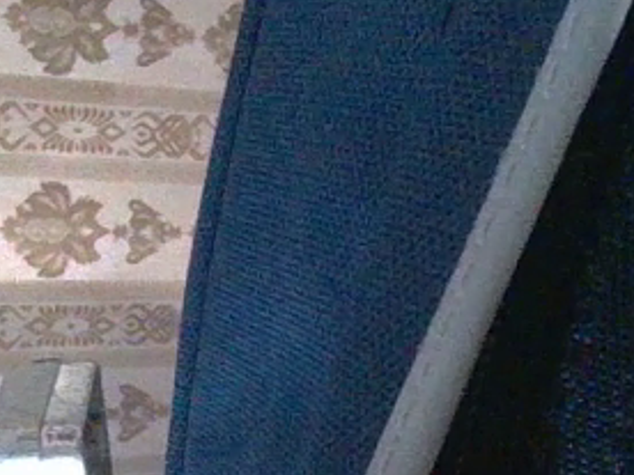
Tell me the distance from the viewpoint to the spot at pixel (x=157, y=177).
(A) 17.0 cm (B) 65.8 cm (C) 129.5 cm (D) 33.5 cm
(B)
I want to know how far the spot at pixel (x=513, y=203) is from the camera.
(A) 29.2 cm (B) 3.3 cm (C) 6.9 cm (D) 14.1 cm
(C)
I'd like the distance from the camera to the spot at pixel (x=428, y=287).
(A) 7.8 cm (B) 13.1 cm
(A)
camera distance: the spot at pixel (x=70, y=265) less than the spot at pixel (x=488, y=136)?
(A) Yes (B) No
(B)
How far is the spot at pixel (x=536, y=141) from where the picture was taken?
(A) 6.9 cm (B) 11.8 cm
(A)
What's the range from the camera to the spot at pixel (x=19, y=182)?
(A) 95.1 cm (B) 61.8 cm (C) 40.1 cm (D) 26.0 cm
(B)
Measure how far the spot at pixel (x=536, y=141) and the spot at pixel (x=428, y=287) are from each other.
1.6 cm.
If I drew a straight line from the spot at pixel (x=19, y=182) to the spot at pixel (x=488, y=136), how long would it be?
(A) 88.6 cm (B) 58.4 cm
(B)
